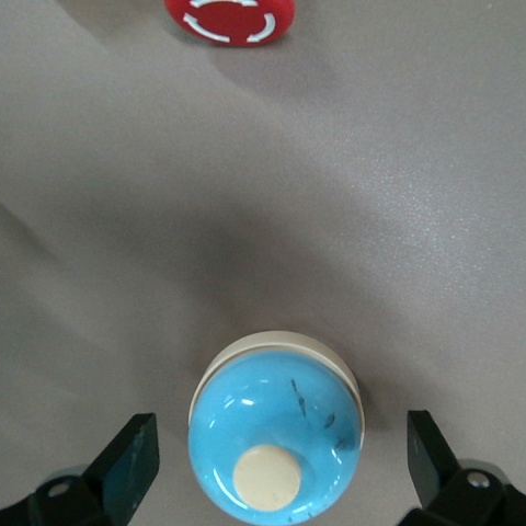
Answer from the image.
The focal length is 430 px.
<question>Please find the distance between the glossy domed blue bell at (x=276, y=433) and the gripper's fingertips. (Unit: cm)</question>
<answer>4.0 centimetres.</answer>
